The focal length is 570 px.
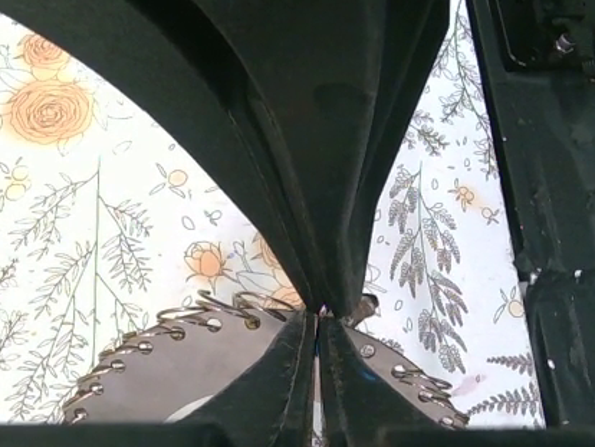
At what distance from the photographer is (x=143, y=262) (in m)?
0.265

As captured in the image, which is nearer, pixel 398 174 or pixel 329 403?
pixel 329 403

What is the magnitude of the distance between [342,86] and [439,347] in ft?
0.662

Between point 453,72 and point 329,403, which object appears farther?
point 453,72

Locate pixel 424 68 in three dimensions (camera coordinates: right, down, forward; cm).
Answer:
(2.9, -3.5, 13.0)

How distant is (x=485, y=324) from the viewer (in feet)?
0.857

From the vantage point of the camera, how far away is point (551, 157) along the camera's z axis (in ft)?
1.003

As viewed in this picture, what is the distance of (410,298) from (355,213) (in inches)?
6.04

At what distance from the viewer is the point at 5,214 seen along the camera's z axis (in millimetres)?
271

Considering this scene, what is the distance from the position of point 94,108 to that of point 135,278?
0.098 m

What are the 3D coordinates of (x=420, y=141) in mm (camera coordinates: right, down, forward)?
(66, -44, 304)

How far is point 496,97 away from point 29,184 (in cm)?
25.3

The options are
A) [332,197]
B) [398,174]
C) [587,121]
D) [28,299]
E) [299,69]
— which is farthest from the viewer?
[587,121]

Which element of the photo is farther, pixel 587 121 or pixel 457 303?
pixel 587 121

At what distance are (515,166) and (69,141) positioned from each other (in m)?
0.233

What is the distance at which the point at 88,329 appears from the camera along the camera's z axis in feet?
0.819

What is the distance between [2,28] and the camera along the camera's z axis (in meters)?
0.320

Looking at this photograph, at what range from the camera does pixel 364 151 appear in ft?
0.303

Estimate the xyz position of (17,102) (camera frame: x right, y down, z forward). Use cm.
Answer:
(-14.4, -6.2, 29.9)

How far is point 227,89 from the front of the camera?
3.36 inches

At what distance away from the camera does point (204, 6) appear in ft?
0.207

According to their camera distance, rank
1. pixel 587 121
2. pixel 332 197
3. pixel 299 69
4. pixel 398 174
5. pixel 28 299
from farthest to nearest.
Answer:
pixel 587 121, pixel 398 174, pixel 28 299, pixel 332 197, pixel 299 69

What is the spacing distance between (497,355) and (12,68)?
0.944 feet
